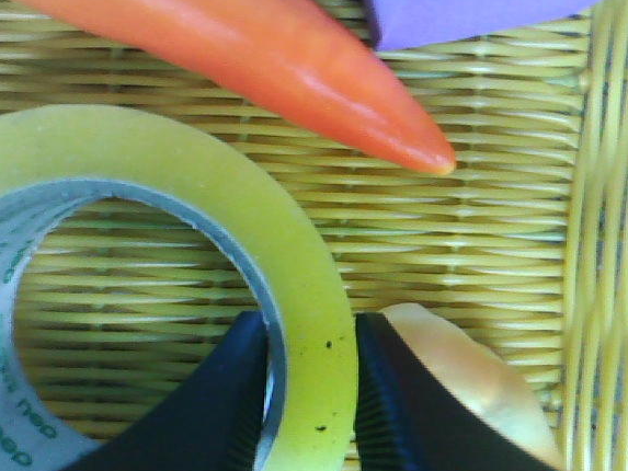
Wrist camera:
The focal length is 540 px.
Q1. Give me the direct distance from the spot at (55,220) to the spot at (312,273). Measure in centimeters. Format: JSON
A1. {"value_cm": 7.0}

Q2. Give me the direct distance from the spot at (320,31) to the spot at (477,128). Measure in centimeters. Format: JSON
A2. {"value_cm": 5.7}

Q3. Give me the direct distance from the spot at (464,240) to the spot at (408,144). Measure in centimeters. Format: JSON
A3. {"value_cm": 3.6}

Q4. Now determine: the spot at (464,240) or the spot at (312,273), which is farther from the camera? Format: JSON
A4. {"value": "spot at (464,240)"}

